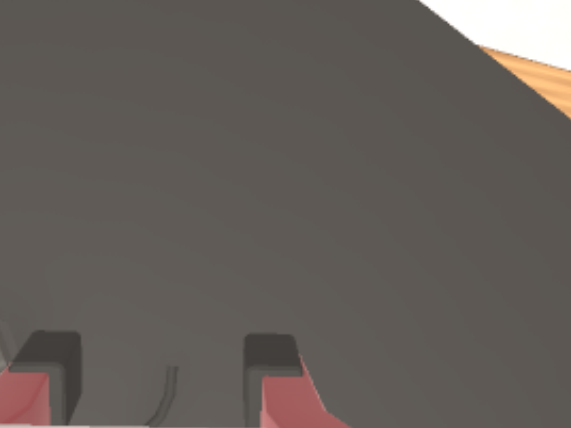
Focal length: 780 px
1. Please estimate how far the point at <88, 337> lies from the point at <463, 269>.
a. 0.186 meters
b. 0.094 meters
a
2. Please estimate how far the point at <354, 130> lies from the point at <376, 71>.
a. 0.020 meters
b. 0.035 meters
b
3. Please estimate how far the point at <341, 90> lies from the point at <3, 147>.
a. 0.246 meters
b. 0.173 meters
b
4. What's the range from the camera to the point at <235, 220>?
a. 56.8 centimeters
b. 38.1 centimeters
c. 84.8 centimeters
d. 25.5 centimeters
b
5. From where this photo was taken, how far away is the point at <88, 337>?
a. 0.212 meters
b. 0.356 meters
b
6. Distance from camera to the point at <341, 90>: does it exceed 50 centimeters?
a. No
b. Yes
a
